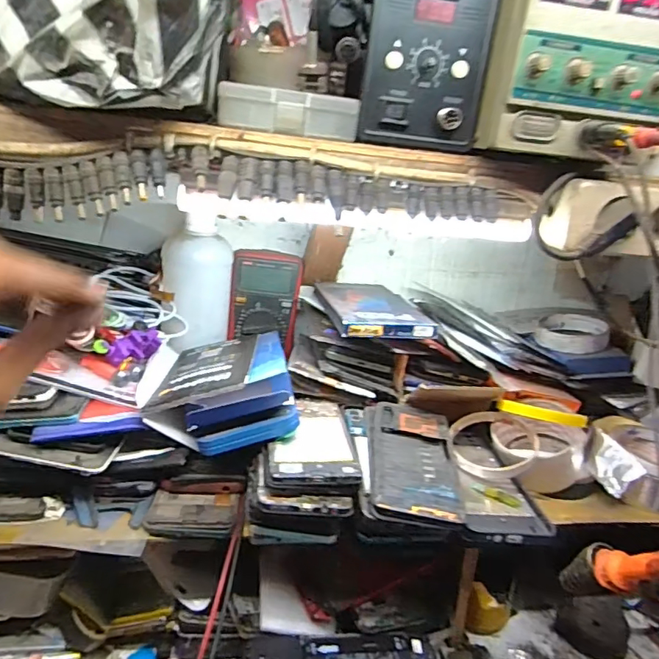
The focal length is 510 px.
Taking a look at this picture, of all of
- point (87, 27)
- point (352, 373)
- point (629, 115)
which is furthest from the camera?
point (352, 373)

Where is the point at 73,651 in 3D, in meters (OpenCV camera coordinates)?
(-0.233, 0.292, 0.460)

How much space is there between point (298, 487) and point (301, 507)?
0.015m

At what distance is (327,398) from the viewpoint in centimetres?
53.3

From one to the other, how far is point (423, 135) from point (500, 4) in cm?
10.6

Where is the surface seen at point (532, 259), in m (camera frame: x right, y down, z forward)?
(0.289, -0.100, 0.721)

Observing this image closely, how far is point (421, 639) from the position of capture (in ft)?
1.428

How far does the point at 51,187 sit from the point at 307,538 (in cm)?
33.1

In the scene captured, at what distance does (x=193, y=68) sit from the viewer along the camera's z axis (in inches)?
13.80

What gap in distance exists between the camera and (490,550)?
0.600 meters

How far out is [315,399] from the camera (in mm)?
530

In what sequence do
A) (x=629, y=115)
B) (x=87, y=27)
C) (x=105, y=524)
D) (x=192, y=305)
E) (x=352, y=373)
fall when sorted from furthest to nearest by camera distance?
(x=192, y=305)
(x=352, y=373)
(x=105, y=524)
(x=629, y=115)
(x=87, y=27)

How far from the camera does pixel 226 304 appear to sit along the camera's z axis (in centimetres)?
62.6

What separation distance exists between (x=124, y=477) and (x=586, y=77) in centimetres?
47.8

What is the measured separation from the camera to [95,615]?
475mm

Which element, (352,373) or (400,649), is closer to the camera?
(400,649)

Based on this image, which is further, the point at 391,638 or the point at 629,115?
the point at 391,638

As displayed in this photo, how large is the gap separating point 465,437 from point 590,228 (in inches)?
9.90

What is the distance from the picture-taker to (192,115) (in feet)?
1.327

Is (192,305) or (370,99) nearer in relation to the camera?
(370,99)

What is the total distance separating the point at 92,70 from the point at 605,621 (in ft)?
2.186

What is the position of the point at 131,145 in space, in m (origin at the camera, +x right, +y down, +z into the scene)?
(-0.142, -0.131, 0.363)

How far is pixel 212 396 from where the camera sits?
42.8cm
